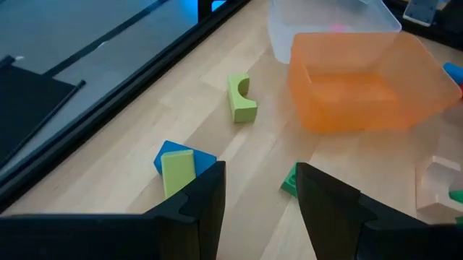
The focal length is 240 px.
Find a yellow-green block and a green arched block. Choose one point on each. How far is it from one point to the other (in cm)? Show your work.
Yellow-green block: at (179, 174), depth ≈ 21.5 cm
Green arched block: at (243, 107), depth ≈ 28.9 cm
Gap in the image plane ≈ 9.4 cm
Depth gap = 28.9 - 21.5 = 7.4 cm
Straight-line distance = √(gap in the image plane² + depth gap²) = √(9.4² + 7.4²) = 12.0 cm
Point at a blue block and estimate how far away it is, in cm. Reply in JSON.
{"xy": [205, 159], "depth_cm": 24.7}
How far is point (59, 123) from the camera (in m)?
1.257
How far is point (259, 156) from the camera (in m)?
0.288
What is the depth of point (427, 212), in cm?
25.9
